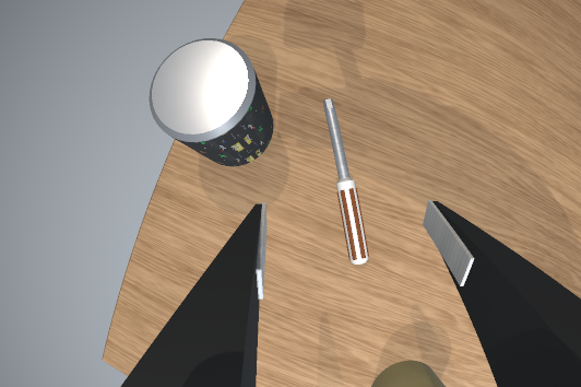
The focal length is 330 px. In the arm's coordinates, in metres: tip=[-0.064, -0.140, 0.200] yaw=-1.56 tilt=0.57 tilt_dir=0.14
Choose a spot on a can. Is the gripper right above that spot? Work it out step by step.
Can: pixel (212, 102)
Going straight down, the gripper lands at: (327, 215)
Error right in the picture ≈ -0.073 m
Error up in the picture ≈ 0.071 m
Picture right, in the arm's axes = (cos(yaw), sin(yaw)) = (cos(-1.56), sin(-1.56)) = (0.011, -1.000)
Picture up, in the arm's axes = (-sin(yaw), cos(yaw)) = (1.000, 0.011)
Move = error right × picture right + error up × picture up = -0.073 × (0.011, -1.000) + 0.071 × (1.000, 0.011) = (0.070, 0.074) m
Goal = tip + move = (-0.064, -0.140) + (0.070, 0.074) = (0.006, -0.066) m
Length of the move = √(0.070² + 0.074²) = 0.102 m
Lined up (within 0.02 m)? 0.102 ≥ 0.02, so no
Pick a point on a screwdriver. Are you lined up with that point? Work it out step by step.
Screwdriver: pixel (346, 192)
Going straight down, the gripper lands at: (327, 215)
Error right in the picture ≈ 0.016 m
Error up in the picture ≈ 0.019 m
Picture right, in the arm's axes = (cos(yaw), sin(yaw)) = (cos(-1.56), sin(-1.56)) = (0.011, -1.000)
Picture up, in the arm's axes = (-sin(yaw), cos(yaw)) = (1.000, 0.011)
Move = error right × picture right + error up × picture up = 0.016 × (0.011, -1.000) + 0.019 × (1.000, 0.011) = (0.019, -0.016) m
Goal = tip + move = (-0.064, -0.140) + (0.019, -0.016) = (-0.045, -0.156) m
Length of the move = √(0.019² + (-0.016)²) = 0.025 m
Lined up (within 0.02 m)? 0.025 ≥ 0.02, so no
